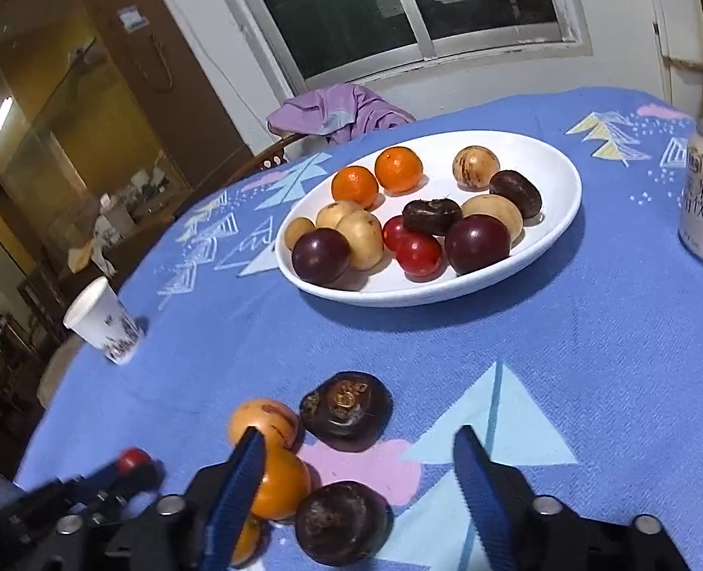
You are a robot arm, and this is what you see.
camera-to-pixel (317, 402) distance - 7 in
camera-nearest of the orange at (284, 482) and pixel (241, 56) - the orange at (284, 482)
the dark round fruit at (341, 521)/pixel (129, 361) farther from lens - pixel (129, 361)
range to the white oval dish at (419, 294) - 8 in
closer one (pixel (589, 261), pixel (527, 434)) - pixel (527, 434)
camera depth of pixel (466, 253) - 8 in
